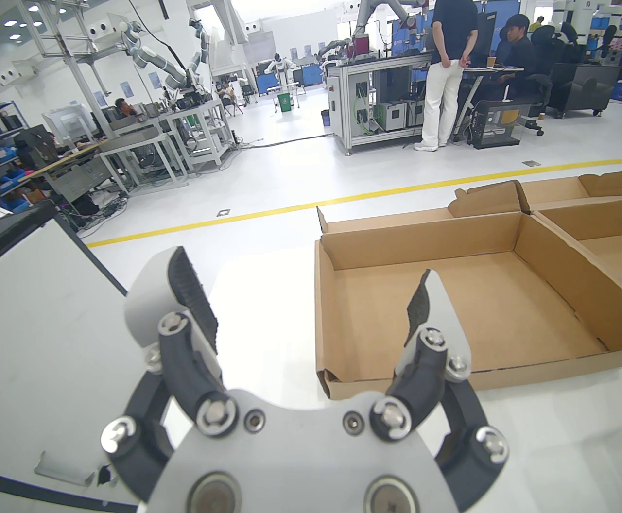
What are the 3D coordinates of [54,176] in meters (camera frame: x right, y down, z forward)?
(-3.012, -1.010, 2.580)

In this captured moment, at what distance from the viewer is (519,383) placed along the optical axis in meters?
0.21

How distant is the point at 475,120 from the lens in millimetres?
2413

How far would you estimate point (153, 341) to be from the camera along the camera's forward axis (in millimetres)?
84

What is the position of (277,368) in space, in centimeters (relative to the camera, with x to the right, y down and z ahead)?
(-3.2, 13.9, 29.2)

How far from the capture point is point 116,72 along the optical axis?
3.70m

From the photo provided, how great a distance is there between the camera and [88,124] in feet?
10.22

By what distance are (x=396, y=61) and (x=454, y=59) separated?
638 mm

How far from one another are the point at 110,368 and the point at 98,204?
3.98 metres

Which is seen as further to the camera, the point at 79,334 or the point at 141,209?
the point at 141,209

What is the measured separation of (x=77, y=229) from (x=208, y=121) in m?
2.27

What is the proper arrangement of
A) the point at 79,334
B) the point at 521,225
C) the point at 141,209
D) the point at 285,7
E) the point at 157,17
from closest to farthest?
1. the point at 521,225
2. the point at 79,334
3. the point at 141,209
4. the point at 157,17
5. the point at 285,7

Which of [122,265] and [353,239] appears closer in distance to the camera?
[353,239]

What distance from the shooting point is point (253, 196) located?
2.49m

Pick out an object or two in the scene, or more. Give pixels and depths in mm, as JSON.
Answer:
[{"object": "green bin", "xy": [286, 103], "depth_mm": 5279}]

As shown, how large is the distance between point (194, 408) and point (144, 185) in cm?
429.1

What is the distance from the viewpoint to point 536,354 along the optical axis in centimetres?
23.5

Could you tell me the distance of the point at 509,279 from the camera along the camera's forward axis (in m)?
0.32
